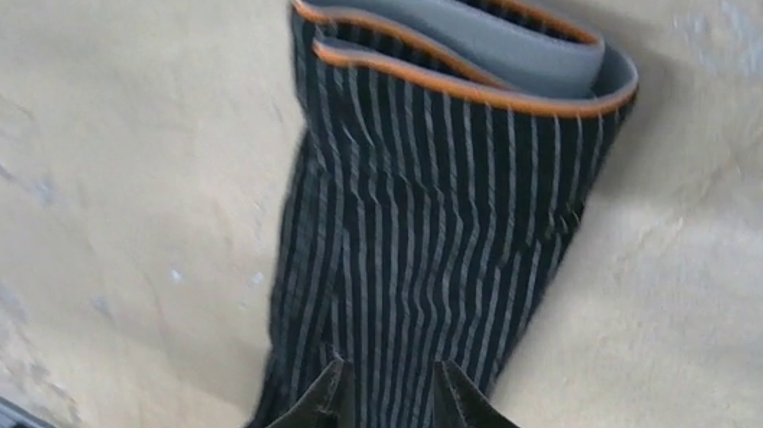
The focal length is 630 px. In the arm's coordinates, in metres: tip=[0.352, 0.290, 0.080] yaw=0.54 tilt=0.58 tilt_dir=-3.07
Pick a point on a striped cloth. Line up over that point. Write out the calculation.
Striped cloth: at (466, 95)
Going straight down, the gripper lands at: (480, 271)
Error right in the image: about 0.000 m
Error up in the image: about 0.056 m
Image right, in the arm's axes = (cos(yaw), sin(yaw)) = (cos(0.54), sin(0.54)) = (0.858, 0.514)
Image up, in the arm's axes = (-sin(yaw), cos(yaw)) = (-0.514, 0.858)
Move = error right * image right + error up * image up = 0.000 * (0.858, 0.514) + 0.056 * (-0.514, 0.858) = (-0.029, 0.048) m
Target = tip + move = (0.352, 0.290) + (-0.029, 0.048) = (0.323, 0.338) m
Distance to move = sqrt((-0.029)^2 + 0.048^2) = 0.056 m
Lined up already (within 0.02 m)? 0.056 >= 0.02, so no
